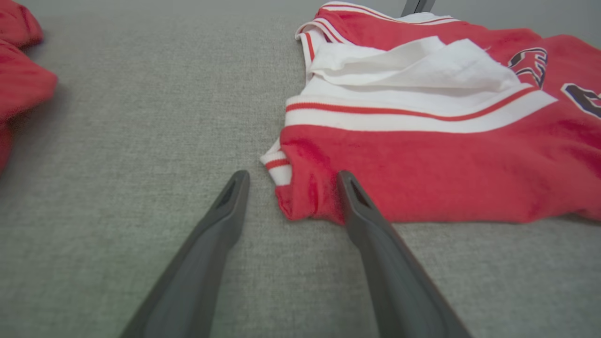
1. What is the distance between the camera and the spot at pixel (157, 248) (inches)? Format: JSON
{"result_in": 3.5}
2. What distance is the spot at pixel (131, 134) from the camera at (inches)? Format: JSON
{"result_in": 4.7}
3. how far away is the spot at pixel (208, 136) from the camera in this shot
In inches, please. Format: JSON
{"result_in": 4.8}
